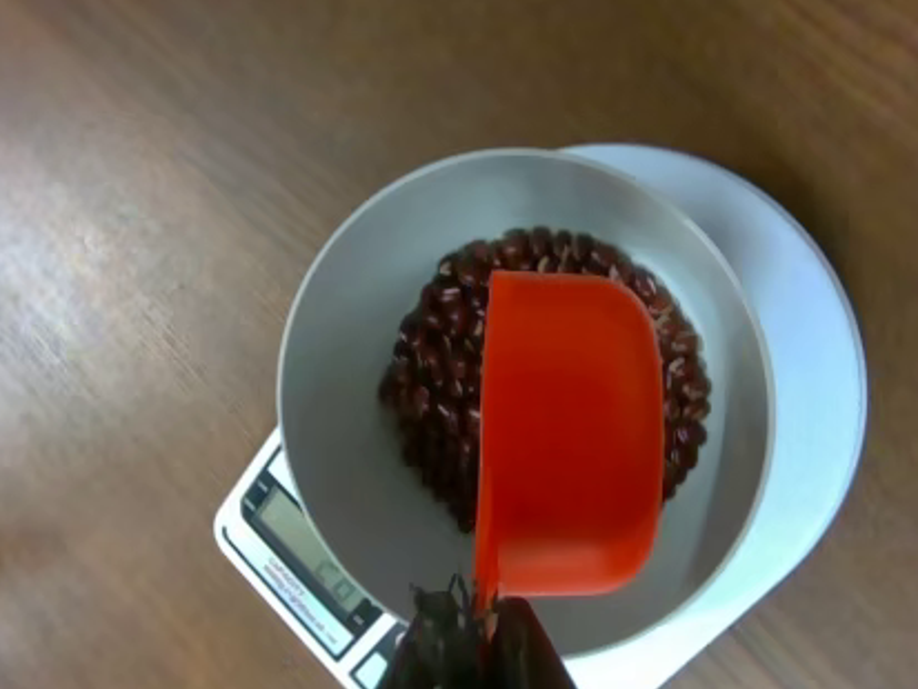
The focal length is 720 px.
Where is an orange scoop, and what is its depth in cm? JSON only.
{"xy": [570, 476], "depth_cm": 10.8}
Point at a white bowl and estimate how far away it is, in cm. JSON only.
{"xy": [476, 194], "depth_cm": 18.1}
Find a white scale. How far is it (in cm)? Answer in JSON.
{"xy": [267, 543], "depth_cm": 27.1}
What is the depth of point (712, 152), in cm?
23.1
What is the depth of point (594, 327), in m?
0.118
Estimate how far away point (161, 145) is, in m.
0.294
